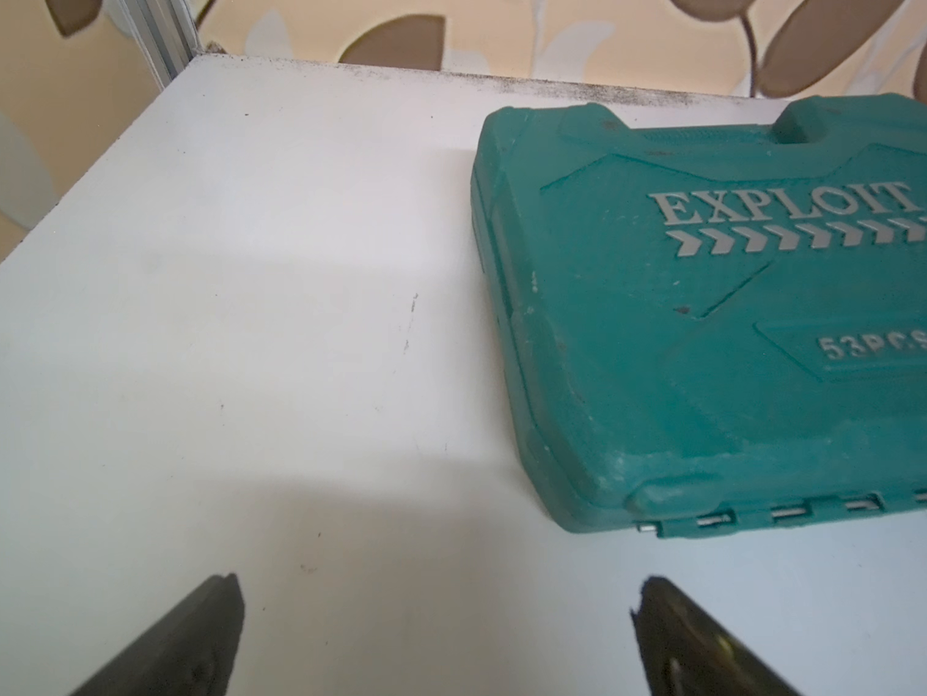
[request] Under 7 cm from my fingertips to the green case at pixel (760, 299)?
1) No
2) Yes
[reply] 1)
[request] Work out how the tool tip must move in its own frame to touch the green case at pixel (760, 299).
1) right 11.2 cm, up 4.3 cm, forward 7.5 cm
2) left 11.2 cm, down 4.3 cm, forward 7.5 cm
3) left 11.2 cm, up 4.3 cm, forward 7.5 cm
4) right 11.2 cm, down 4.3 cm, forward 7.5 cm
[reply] 1)
